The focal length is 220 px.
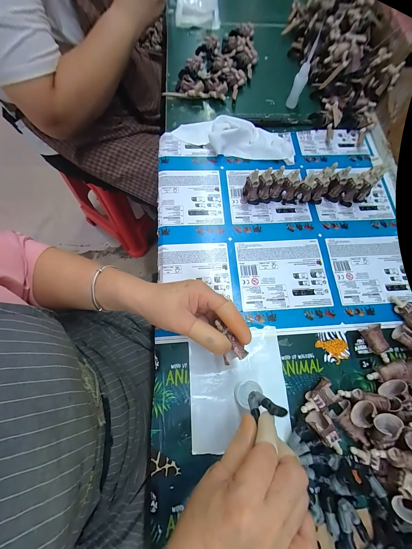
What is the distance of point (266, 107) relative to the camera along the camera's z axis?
0.444 m

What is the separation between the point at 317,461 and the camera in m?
0.243

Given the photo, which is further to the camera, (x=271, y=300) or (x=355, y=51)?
(x=355, y=51)

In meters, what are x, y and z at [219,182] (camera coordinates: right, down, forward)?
(0.024, -0.160, 0.374)

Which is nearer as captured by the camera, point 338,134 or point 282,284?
point 282,284

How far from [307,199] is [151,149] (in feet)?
1.424

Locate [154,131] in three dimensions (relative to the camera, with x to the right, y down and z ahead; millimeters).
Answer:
(-146, -410, 615)

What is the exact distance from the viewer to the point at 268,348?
0.292 m

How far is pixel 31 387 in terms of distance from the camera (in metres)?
0.168

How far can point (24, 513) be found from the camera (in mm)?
146

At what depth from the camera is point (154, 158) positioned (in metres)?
0.570

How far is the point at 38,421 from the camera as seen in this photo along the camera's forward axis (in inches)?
6.45

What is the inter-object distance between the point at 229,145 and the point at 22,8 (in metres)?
0.378

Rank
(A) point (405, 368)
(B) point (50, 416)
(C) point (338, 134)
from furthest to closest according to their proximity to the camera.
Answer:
(C) point (338, 134), (A) point (405, 368), (B) point (50, 416)

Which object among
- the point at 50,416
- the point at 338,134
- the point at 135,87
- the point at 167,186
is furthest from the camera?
the point at 135,87

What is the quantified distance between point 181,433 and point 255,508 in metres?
0.122

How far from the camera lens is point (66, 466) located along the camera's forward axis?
0.173 metres

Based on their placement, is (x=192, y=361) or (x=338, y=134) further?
(x=338, y=134)

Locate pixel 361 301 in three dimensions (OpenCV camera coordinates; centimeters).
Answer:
(23.0, 4.0, 31.9)

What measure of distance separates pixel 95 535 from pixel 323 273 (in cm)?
48.2

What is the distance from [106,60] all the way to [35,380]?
0.539 m

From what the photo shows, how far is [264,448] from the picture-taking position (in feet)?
0.586

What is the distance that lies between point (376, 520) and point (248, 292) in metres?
0.284
